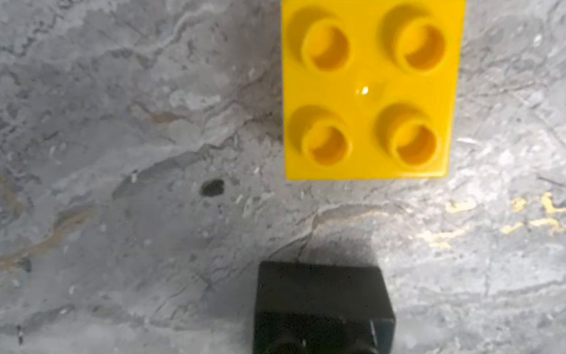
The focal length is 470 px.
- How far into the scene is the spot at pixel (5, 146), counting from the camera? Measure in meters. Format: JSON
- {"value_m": 0.111}
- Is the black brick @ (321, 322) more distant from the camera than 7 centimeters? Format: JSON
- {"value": true}
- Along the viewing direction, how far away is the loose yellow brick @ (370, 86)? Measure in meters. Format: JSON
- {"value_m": 0.085}
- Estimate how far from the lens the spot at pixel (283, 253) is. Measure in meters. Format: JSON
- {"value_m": 0.119}
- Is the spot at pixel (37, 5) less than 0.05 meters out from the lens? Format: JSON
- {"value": false}
